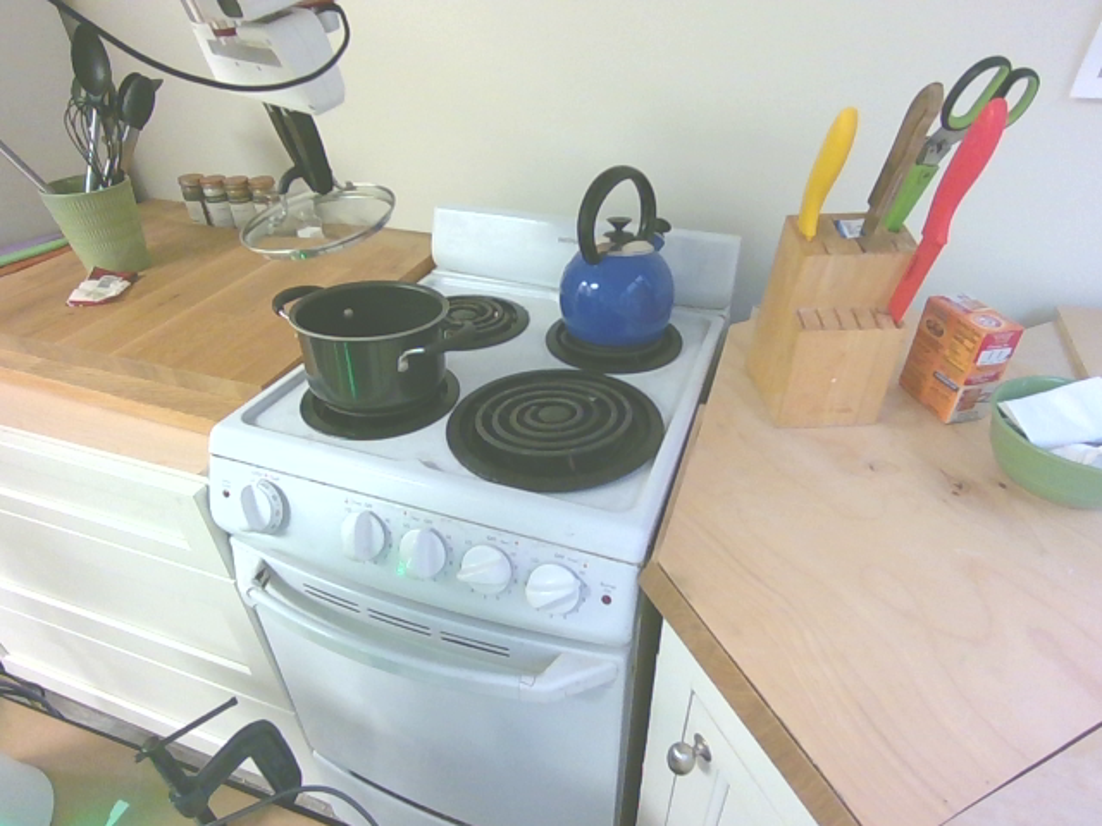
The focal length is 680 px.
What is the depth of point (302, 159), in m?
0.68
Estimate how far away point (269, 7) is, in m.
0.53
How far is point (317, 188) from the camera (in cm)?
69.7
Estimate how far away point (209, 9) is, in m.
0.55
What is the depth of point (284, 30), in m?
0.55
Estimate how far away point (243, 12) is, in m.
0.53
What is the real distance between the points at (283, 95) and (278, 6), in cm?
7.9
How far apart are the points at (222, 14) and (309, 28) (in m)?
0.07
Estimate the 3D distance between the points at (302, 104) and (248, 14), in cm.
7.5
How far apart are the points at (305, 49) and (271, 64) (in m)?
0.05
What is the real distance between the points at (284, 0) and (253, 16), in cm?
2.9
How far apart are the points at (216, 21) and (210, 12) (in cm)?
0.7
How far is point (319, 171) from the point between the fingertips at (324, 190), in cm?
2.7
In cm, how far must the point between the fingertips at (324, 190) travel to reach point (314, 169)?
3.1
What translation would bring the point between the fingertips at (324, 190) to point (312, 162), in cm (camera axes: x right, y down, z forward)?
-0.1, -1.6, -3.4
